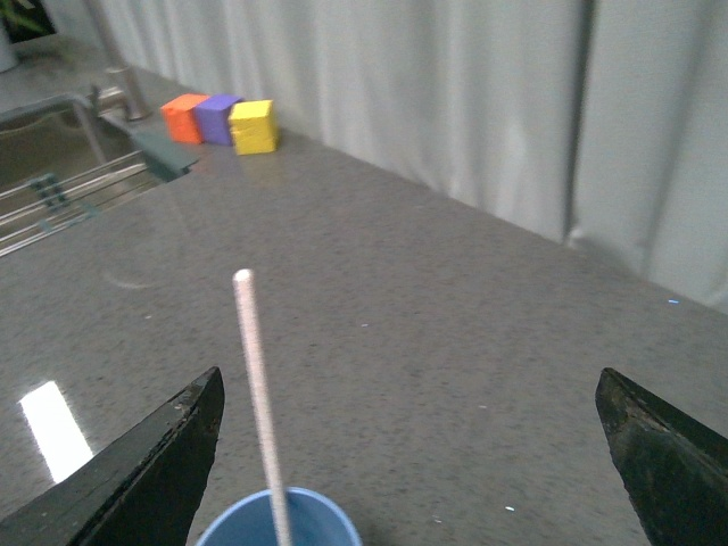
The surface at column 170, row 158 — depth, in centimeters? 74.0
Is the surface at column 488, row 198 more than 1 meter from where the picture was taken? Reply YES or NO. NO
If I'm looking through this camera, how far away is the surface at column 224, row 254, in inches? 21.2
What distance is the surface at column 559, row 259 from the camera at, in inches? 19.0
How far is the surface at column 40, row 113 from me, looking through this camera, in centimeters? 102.7
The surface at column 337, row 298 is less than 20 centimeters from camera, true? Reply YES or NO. NO
